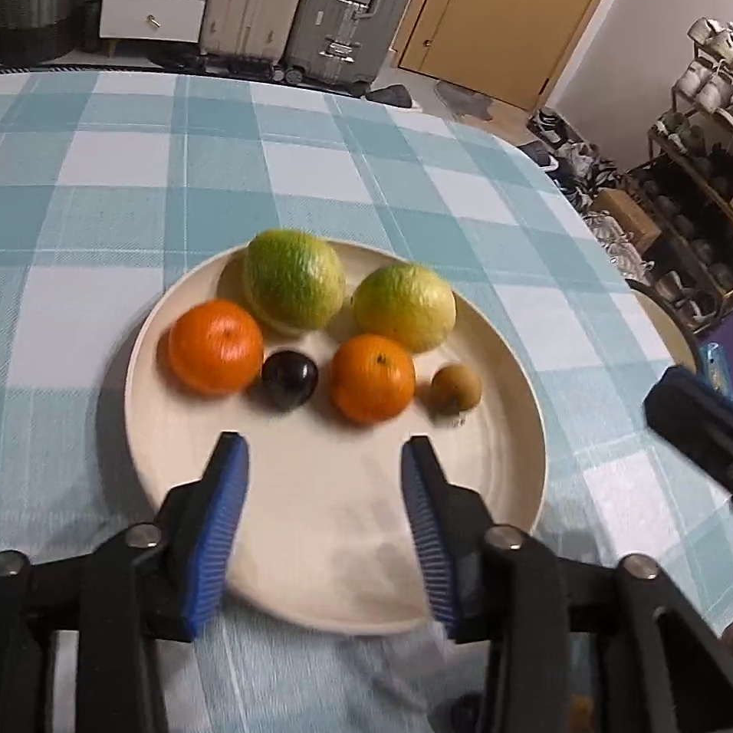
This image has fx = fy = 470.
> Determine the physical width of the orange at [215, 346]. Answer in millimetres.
46 mm
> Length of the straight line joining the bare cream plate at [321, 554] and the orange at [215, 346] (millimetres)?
107 mm
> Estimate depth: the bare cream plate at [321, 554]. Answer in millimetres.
197 mm
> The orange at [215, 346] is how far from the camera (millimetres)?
210 mm
